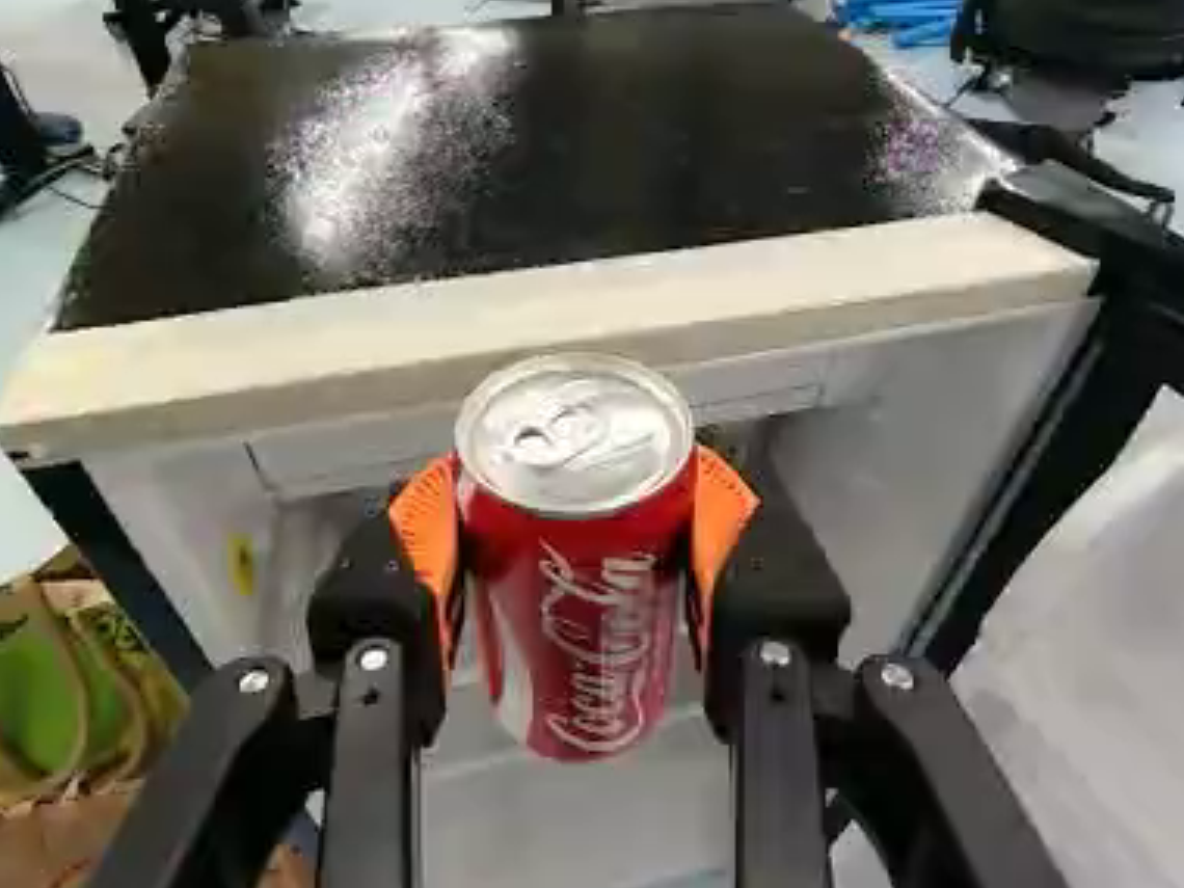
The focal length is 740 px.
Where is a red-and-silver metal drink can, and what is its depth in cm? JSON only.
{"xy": [577, 453], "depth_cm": 17.6}
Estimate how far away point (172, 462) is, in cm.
29.0
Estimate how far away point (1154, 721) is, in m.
0.311
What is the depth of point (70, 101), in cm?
248.8
